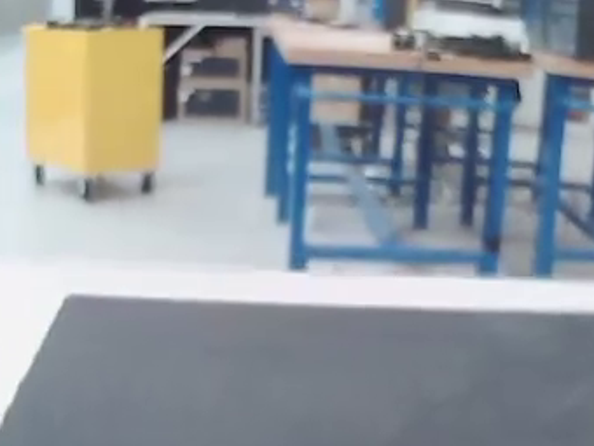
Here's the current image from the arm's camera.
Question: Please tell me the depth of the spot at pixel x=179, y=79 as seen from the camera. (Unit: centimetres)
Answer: Approximately 638.6 centimetres

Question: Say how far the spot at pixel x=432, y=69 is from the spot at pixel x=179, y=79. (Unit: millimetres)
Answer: Approximately 3869 millimetres

